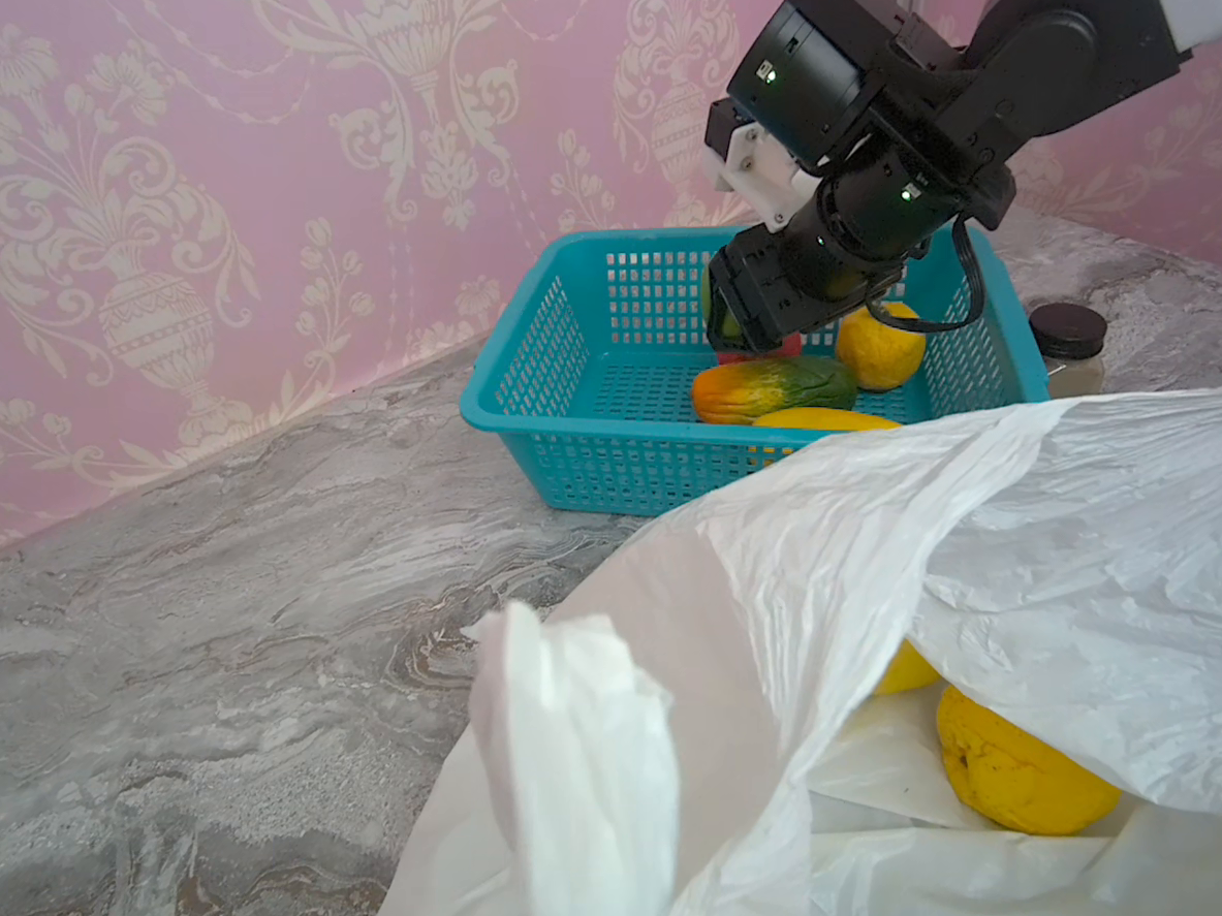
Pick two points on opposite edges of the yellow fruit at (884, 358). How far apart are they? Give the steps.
Real span ~ 6.4 cm
Edge pixels: (837, 337), (915, 372)
Span in pixels = sqrt((915 - 837)**2 + (372 - 337)**2) = 85 px
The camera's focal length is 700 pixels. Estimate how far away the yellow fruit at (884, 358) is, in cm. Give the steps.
Distance from the camera = focal length * real span / span in pixels = 700 * 6.4 / 85 = 52.7 cm
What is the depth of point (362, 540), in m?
0.532
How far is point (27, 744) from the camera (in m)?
0.440
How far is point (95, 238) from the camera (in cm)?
54.0
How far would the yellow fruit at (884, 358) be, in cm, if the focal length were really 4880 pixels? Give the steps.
Distance from the camera = focal length * real span / span in pixels = 4880 * 6.4 / 85 = 367.4 cm
